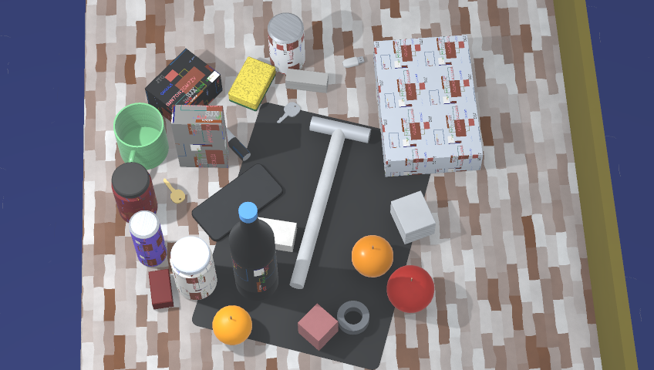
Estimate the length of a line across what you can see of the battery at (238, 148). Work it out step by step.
True span ≈ 5.6 cm
Edge pixels: (227, 136), (247, 158)
Apparent span = sqrt((247 - 227)^2 + (158 - 136)^2) = 30 px
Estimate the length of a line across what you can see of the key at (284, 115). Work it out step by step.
True span ≈ 4.7 cm
Edge pixels: (278, 122), (296, 105)
Apparent span = sqrt((296 - 278)^2 + (122 - 105)^2) = 25 px
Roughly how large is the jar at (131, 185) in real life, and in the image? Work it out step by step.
True span ≈ 8.9 cm
Edge pixels: (125, 163), (139, 210)
Apparent span = sqrt((139 - 125)^2 + (210 - 163)^2) = 49 px
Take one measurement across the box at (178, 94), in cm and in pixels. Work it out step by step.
True span ≈ 12.3 cm
Edge pixels: (160, 112), (208, 65)
Apparent span = sqrt((208 - 160)^2 + (112 - 65)^2) = 67 px
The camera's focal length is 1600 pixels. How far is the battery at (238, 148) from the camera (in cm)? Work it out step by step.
Distance = focal length * true span / apparent span = 1600 * 5.6 / 30 = 298.7 cm
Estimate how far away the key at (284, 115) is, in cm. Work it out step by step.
Distance = focal length * true span / apparent span = 1600 * 4.7 / 25 = 300.8 cm
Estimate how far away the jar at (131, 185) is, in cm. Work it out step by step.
Distance = focal length * true span / apparent span = 1600 * 8.9 / 49 = 290.6 cm
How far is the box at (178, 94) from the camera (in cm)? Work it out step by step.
Distance = focal length * true span / apparent span = 1600 * 12.3 / 67 = 293.7 cm
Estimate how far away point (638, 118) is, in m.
3.989
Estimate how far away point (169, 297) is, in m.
2.781
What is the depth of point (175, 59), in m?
2.943
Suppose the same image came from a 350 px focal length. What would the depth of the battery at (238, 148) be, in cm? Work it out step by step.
Distance = focal length * true span / apparent span = 350 * 5.6 / 30 = 65.3 cm
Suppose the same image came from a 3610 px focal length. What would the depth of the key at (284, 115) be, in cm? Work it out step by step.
Distance = focal length * true span / apparent span = 3610 * 4.7 / 25 = 678.7 cm
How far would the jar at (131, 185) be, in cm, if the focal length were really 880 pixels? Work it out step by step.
Distance = focal length * true span / apparent span = 880 * 8.9 / 49 = 159.8 cm
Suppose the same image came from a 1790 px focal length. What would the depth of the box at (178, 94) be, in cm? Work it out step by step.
Distance = focal length * true span / apparent span = 1790 * 12.3 / 67 = 328.6 cm
